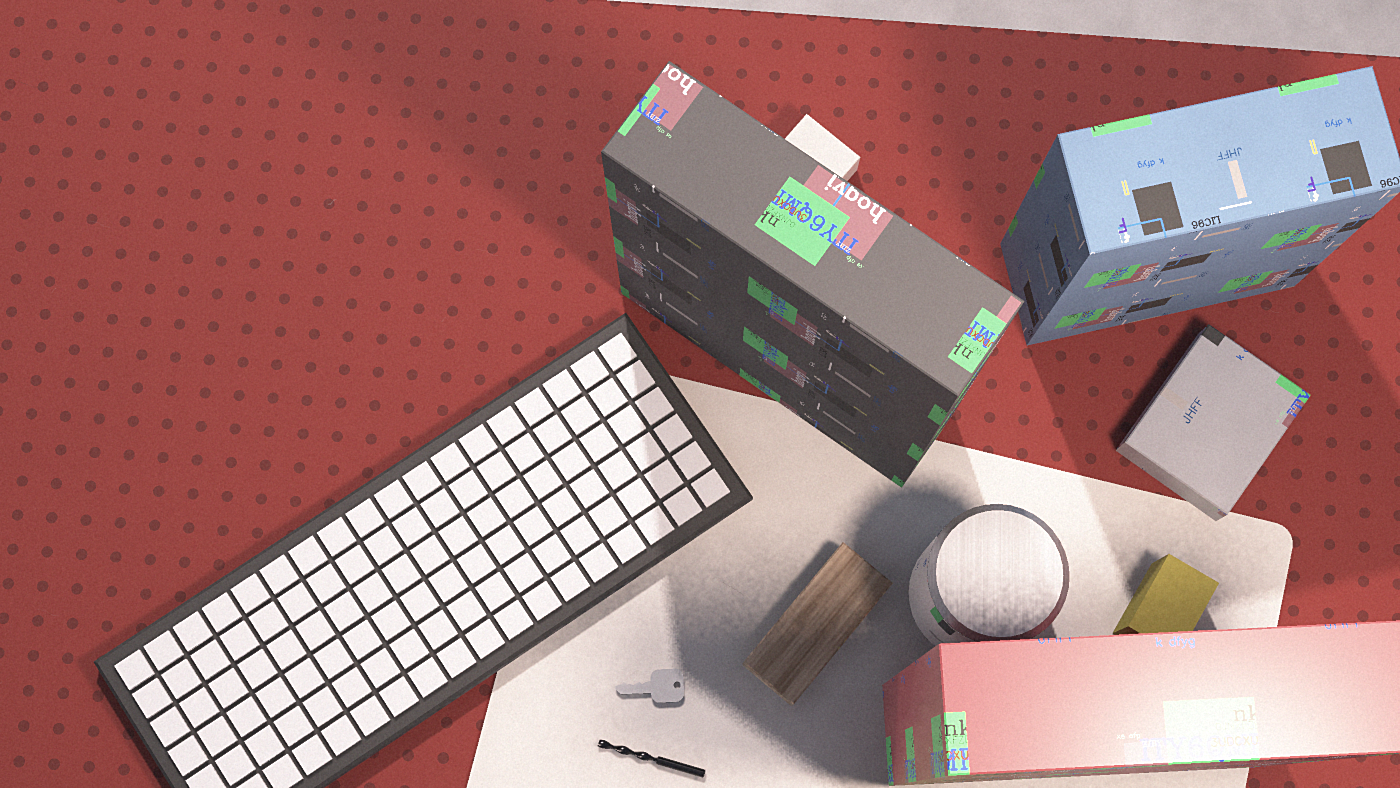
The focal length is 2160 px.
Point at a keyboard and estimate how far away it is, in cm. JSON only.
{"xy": [428, 575], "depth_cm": 121.6}
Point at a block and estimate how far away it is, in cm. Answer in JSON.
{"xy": [1167, 599], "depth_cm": 118.1}
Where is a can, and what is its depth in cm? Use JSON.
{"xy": [989, 578], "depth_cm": 112.0}
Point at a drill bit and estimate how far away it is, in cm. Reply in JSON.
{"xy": [658, 760], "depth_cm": 120.5}
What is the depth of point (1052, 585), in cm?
111.9
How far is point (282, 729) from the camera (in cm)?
119.6
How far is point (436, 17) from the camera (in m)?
1.30
